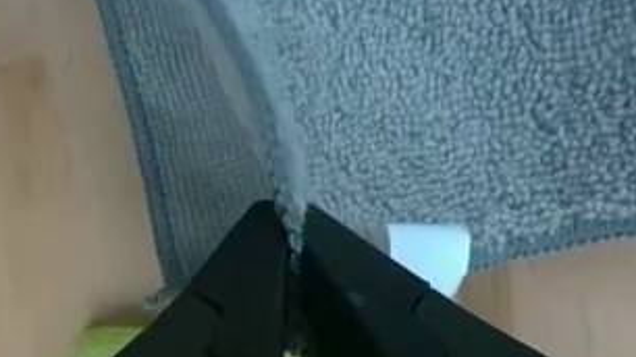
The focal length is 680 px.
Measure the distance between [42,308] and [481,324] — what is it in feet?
0.45

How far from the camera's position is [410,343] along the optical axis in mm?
67

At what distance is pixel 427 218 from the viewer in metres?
0.15

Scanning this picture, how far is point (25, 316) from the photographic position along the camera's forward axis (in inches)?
6.88

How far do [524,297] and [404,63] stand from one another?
0.193 ft

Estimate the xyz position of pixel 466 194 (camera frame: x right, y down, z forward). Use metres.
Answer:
(0.031, 0.003, 0.149)

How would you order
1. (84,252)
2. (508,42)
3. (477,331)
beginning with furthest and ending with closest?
(84,252)
(508,42)
(477,331)

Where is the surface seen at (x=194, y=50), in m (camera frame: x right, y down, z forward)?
(-0.028, -0.029, 0.152)

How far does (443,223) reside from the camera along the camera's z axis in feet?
0.49

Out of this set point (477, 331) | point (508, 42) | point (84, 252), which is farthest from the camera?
point (84, 252)

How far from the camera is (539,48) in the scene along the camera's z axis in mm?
144

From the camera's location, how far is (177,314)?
2.73 inches

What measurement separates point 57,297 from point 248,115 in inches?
2.86

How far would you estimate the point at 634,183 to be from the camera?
146 millimetres

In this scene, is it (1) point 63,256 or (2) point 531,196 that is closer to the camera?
(2) point 531,196

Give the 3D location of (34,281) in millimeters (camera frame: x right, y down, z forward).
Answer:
(-74, 27, 173)

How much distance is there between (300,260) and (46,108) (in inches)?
4.05

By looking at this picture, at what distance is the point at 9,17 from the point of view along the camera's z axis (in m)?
0.16

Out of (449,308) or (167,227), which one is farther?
(167,227)

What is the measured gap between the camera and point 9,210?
0.17m

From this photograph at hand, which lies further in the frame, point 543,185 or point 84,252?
point 84,252
